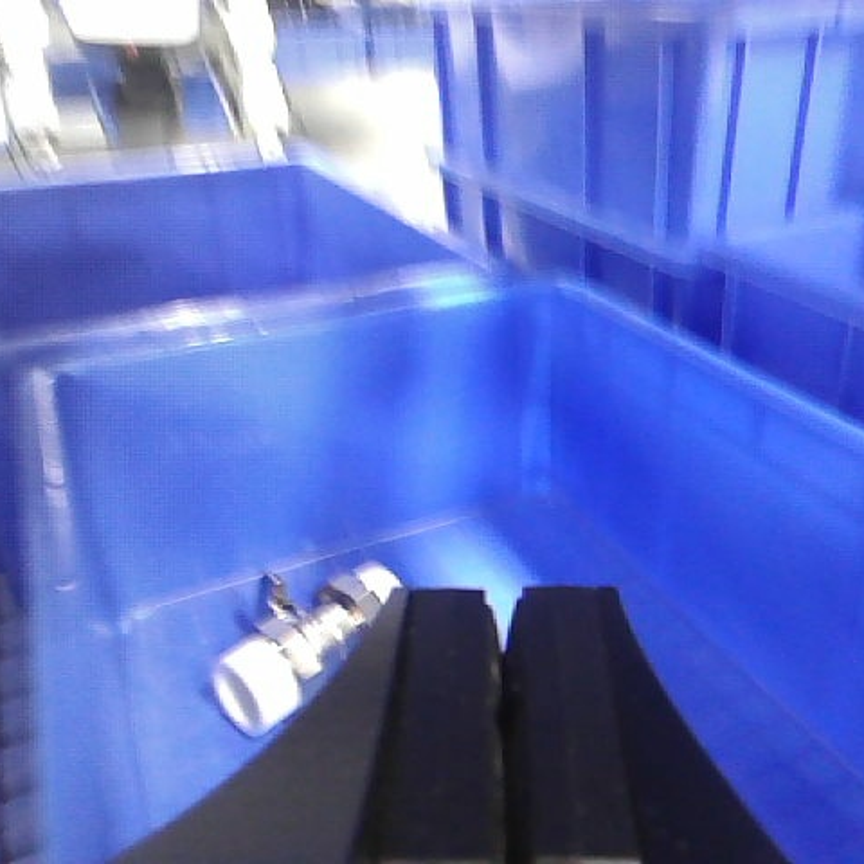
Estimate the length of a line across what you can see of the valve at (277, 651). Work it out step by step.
Actual size ≈ 9.1 cm
Endpoints: (225, 713), (343, 574)
Size in pixels = sqrt((343 - 225)^2 + (713 - 574)^2) = 182 px
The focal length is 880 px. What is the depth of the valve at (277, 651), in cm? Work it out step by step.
Depth = focal length * actual size / size in pixels = 880 * 9.1 / 182 = 44.0 cm
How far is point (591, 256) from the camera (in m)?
0.722
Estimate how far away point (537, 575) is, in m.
0.519
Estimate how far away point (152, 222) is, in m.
0.912
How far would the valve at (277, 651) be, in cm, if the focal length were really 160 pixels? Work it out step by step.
Depth = focal length * actual size / size in pixels = 160 * 9.1 / 182 = 8.0 cm
